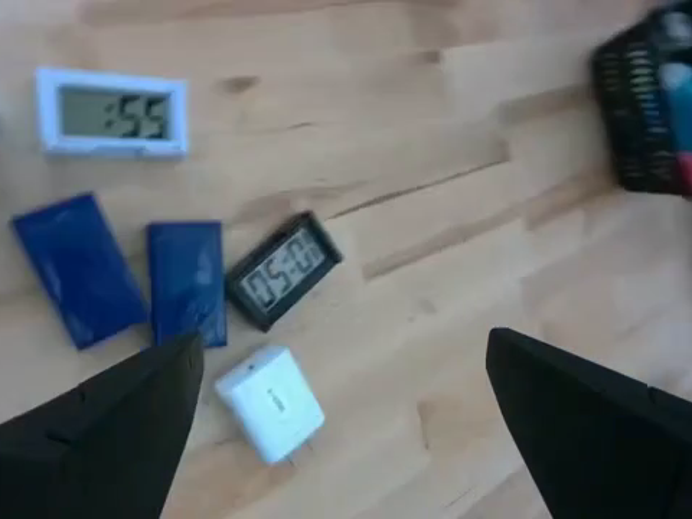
Note to self: check how much farther the white block at (270, 407) is from the camera than point (549, 372).
A. 38.5 cm
B. 22.3 cm
C. 12.9 cm
C.
Note to self: check how much farther point (607, 51) is from the camera than point (433, 336).
A. 8.8 cm
B. 13.5 cm
C. 3.8 cm
D. 5.8 cm
A.
hey which is further back, point (447, 433) or point (342, 251)
A. point (447, 433)
B. point (342, 251)
A.
How far do you reckon the white block at (270, 407) is from point (433, 336)?
A. 13.4 cm
B. 22.9 cm
A.
